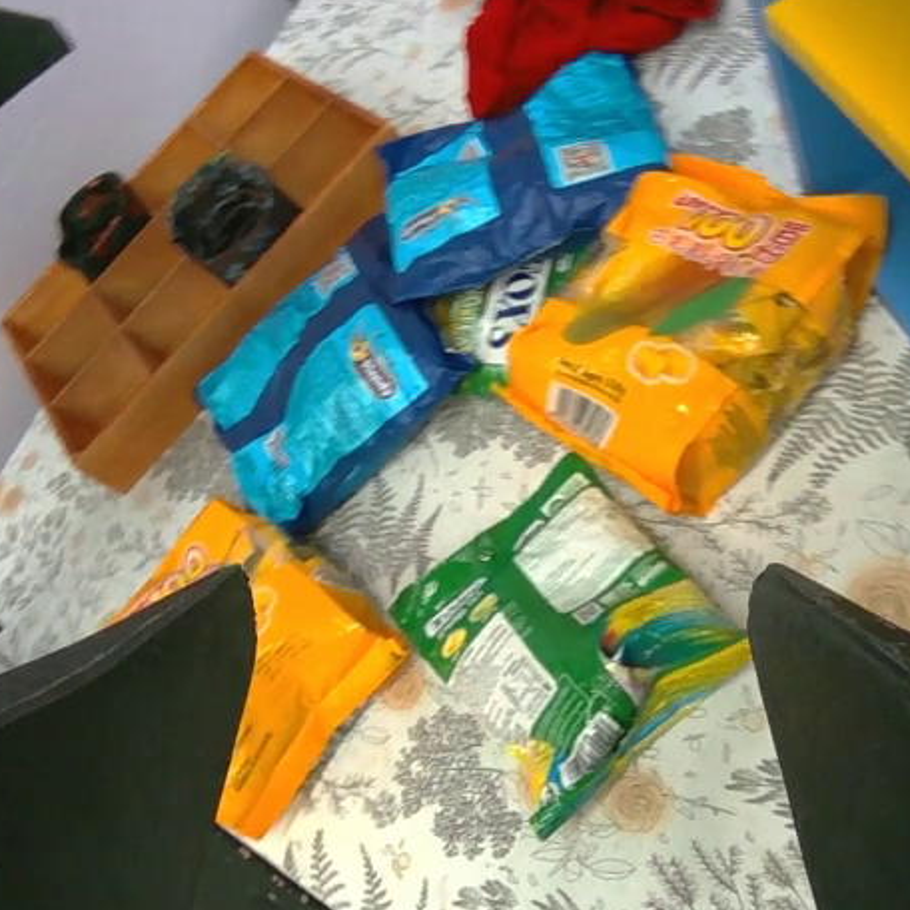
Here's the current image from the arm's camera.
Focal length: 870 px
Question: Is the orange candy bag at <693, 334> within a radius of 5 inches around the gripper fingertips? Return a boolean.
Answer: false

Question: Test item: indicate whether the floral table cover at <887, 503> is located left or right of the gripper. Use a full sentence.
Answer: Relative to the gripper, the floral table cover at <887, 503> is on the right.

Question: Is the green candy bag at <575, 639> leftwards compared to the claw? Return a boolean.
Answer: false

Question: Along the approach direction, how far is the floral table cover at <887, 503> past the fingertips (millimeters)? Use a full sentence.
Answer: Moving straight along its axis, the tool tip reaches the level of the floral table cover at <887, 503> after 163 millimeters.

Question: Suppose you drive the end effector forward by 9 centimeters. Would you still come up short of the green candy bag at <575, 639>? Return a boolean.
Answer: true

